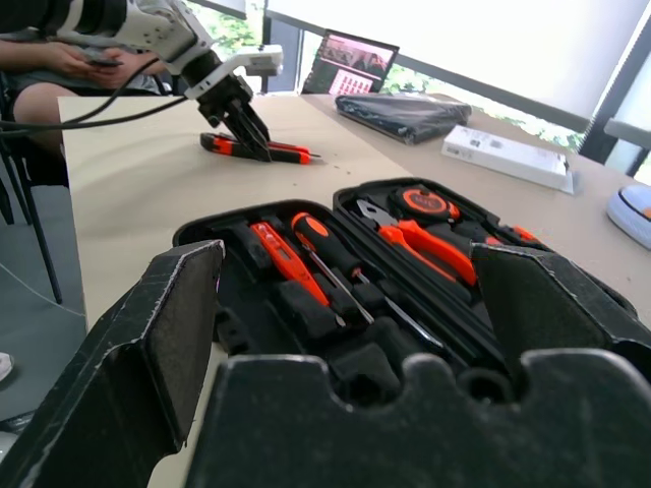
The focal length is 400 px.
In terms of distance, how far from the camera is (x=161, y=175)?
0.424m

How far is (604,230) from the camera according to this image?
1.532ft

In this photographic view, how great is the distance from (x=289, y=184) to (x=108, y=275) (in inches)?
8.53

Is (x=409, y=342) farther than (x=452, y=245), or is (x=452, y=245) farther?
(x=452, y=245)

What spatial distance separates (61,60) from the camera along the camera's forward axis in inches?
34.62

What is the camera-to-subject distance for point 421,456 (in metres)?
0.039

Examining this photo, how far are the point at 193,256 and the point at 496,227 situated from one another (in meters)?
0.344

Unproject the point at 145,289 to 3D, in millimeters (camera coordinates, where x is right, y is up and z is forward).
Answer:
(-29, -8, 67)

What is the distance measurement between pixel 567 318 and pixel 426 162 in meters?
0.528

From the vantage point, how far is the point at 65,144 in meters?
0.454

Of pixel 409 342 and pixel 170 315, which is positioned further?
pixel 409 342

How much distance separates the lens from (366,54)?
3.088 ft

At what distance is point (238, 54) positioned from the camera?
0.427 m

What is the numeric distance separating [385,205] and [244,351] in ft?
0.708

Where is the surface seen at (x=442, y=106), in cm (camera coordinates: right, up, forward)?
(21.3, 24.1, 70.3)

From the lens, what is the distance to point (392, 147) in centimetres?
59.7

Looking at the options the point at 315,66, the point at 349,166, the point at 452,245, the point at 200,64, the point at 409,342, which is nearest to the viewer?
the point at 409,342

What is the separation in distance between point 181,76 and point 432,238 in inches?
12.77

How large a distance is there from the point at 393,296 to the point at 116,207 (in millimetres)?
262

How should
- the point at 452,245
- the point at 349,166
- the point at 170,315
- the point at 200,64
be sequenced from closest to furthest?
1. the point at 170,315
2. the point at 452,245
3. the point at 200,64
4. the point at 349,166

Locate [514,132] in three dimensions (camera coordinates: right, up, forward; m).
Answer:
(0.352, 0.202, 0.729)

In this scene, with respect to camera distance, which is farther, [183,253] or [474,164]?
[474,164]

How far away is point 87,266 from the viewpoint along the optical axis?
29.6 centimetres
